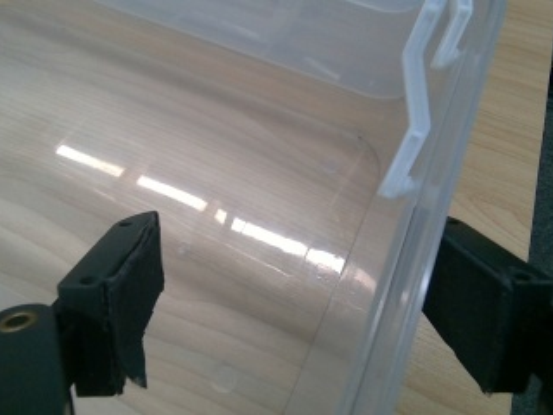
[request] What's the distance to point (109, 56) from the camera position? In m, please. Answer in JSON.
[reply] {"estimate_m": 0.241}
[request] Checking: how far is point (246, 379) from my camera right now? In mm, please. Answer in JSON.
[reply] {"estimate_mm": 156}
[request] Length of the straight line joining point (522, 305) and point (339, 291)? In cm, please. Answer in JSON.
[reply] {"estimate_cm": 11.2}
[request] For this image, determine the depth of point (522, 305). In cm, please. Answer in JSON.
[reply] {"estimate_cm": 6.7}
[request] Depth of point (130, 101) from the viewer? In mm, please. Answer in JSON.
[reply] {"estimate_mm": 223}
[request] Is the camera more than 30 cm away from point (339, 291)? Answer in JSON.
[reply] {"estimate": false}
